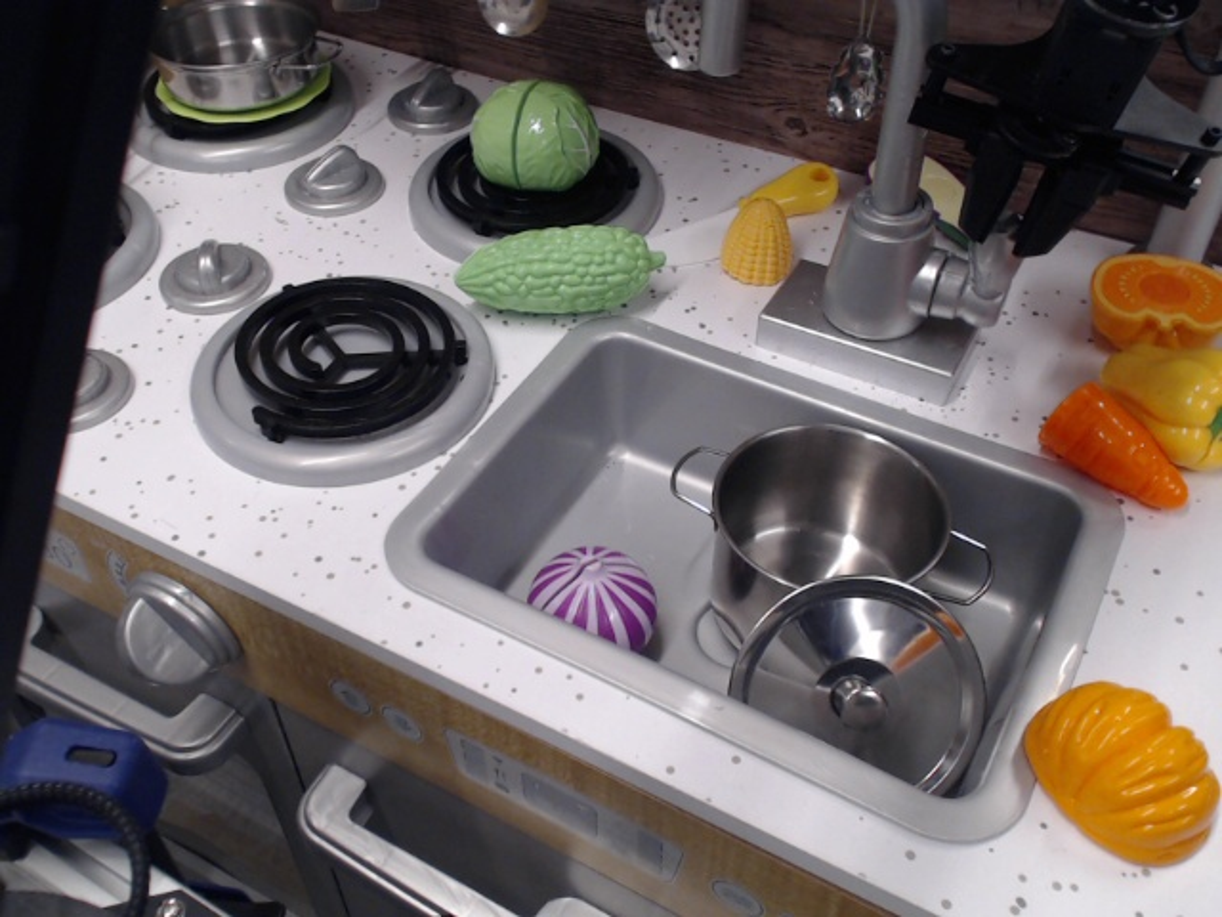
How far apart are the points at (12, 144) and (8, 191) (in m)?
0.005
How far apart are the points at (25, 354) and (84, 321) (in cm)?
0.7
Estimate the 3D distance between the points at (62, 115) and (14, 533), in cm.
5.2
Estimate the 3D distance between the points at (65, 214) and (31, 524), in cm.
4.0
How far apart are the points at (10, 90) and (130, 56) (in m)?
0.013
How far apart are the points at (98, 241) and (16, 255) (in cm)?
0.9
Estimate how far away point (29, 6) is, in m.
0.113
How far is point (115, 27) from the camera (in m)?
0.119
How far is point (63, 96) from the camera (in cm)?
11.9
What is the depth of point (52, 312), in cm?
13.0
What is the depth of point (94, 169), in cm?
12.5
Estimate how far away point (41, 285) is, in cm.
12.8
